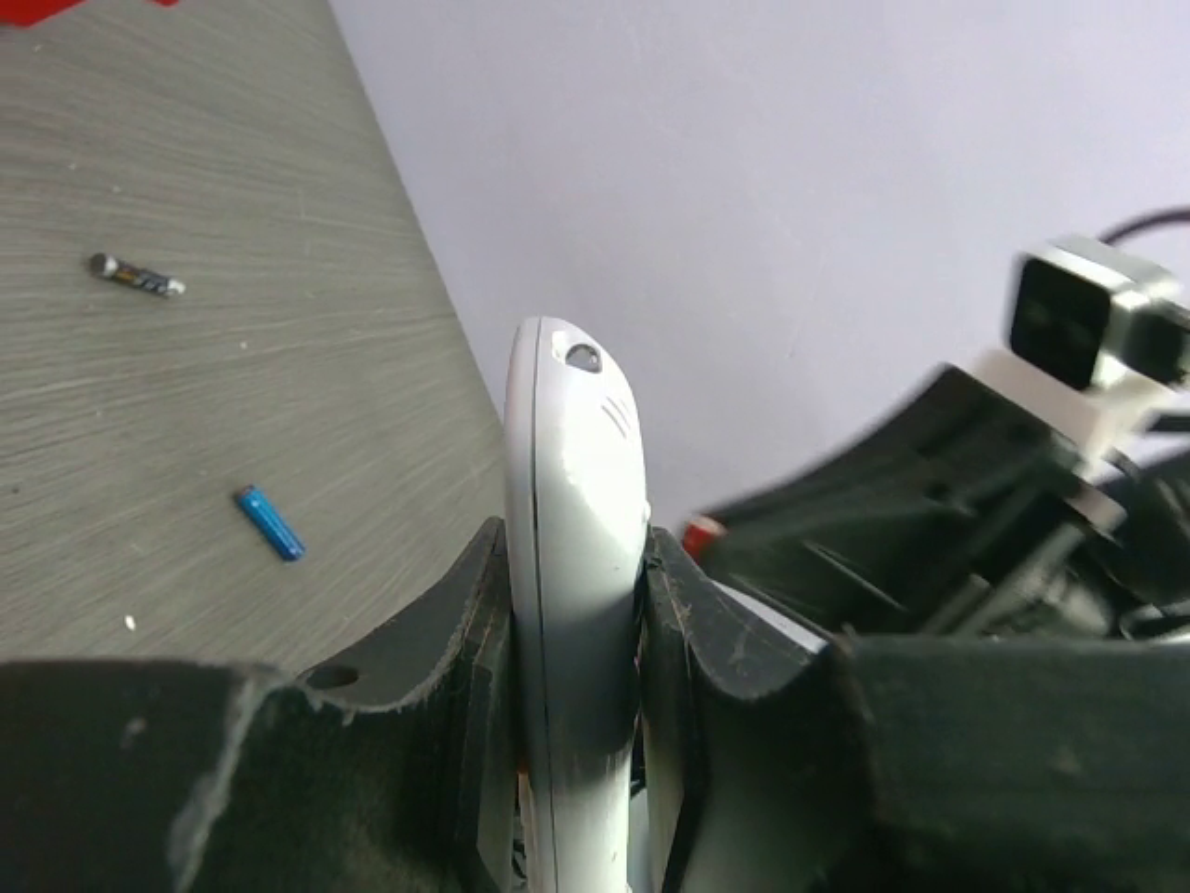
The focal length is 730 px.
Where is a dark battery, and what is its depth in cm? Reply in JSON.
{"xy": [108, 268], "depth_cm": 30.6}
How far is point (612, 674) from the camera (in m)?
0.10
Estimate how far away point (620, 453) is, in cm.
9.9
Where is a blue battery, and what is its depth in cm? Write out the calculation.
Pixel: (257, 510)
Edge pixels: (243, 490), (298, 558)
Size in pixels = √((298 - 243)² + (558 - 490)²) = 87 px
Physical size ≈ 4.3 cm
Depth = focal length · physical size / size in pixels = 730 · 4.3 / 87 = 36.1 cm
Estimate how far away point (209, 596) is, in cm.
30.6
